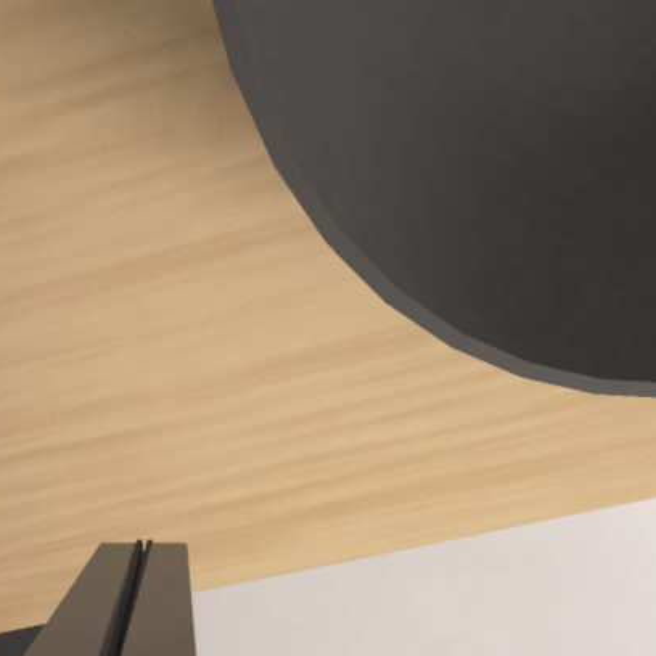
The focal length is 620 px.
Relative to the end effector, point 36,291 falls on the left.
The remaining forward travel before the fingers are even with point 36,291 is 62 millimetres.
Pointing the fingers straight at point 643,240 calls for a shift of 100 millimetres right and 45 millimetres up.
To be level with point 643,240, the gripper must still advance 48 millimetres.
